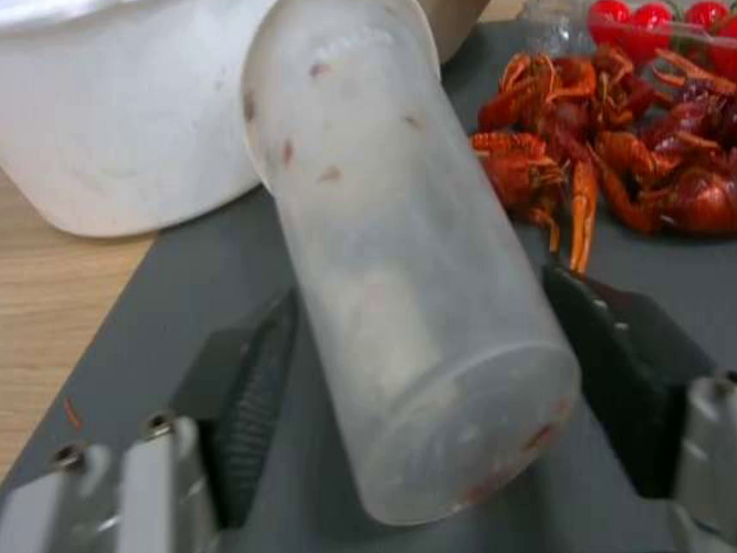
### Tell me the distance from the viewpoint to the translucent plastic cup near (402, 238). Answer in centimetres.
Looks like 10.1 centimetres.

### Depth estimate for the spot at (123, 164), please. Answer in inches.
7.9 inches or so.

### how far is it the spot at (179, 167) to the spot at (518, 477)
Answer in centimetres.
I get 18.6 centimetres.

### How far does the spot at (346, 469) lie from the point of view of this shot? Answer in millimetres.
It's roughly 130 millimetres from the lens.

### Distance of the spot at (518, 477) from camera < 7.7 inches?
Yes

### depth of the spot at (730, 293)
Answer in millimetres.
The spot at (730, 293) sits about 153 millimetres away.

